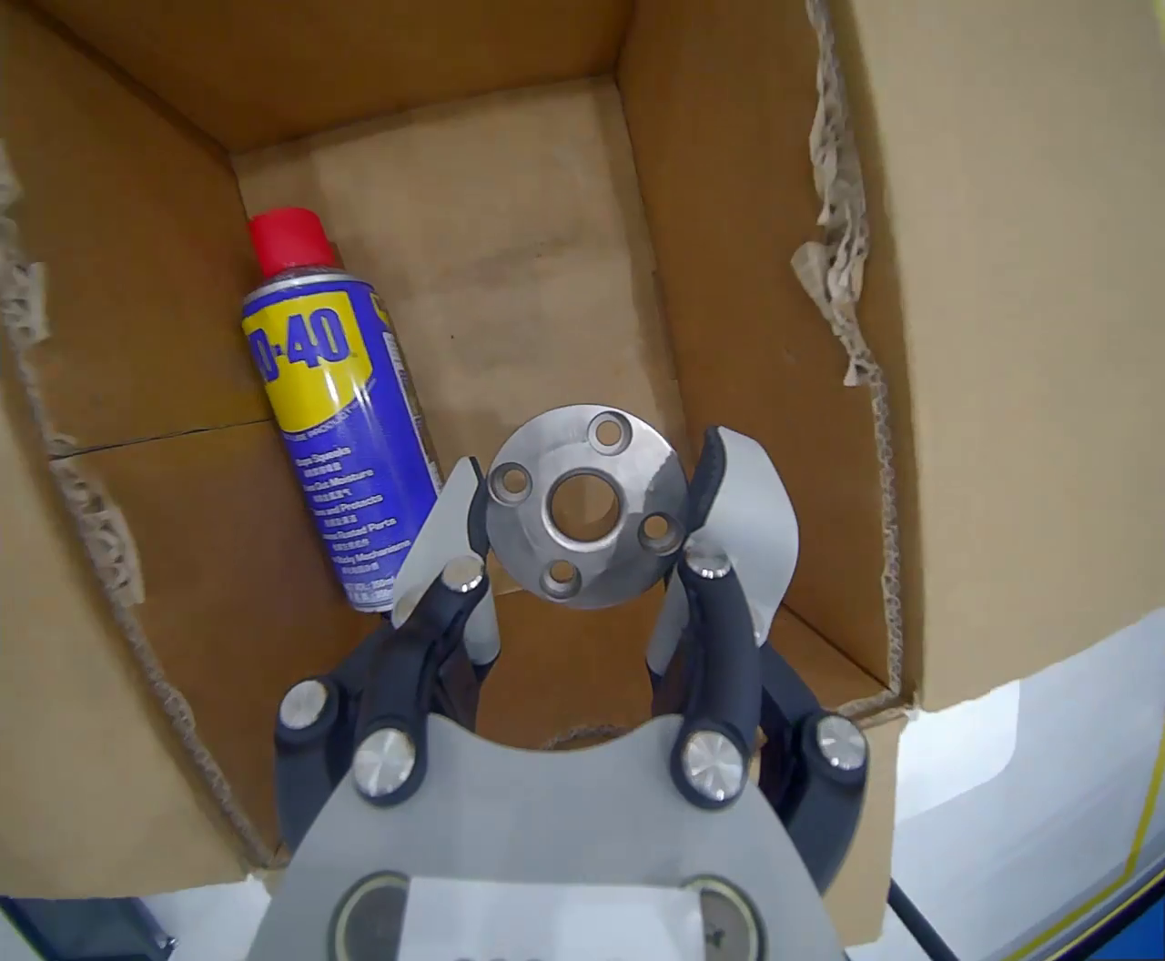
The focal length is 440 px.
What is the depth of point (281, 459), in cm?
20.6
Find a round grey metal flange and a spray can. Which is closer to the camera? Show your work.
Round grey metal flange: pixel (560, 445), depth ≈ 12.0 cm
Spray can: pixel (317, 328), depth ≈ 18.4 cm
Comparison: 12.0 < 18.4
Closer to the camera: round grey metal flange
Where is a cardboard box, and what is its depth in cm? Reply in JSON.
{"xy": [653, 228], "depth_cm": 24.5}
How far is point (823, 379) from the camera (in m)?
0.145
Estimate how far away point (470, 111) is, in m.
0.227
